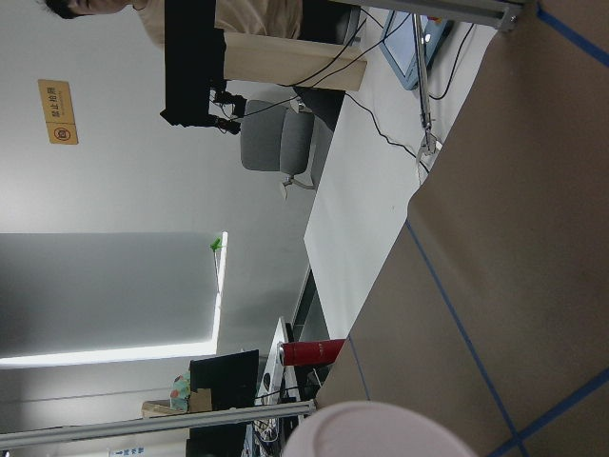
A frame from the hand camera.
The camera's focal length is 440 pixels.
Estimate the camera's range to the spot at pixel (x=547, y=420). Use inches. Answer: about 20 in
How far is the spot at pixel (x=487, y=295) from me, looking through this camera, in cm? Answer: about 61 cm
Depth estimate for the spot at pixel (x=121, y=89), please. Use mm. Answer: about 2443 mm
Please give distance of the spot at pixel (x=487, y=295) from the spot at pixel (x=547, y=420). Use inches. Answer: about 7 in
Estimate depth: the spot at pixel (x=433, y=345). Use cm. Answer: about 74 cm
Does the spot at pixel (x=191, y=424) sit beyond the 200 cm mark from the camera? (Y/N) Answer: N
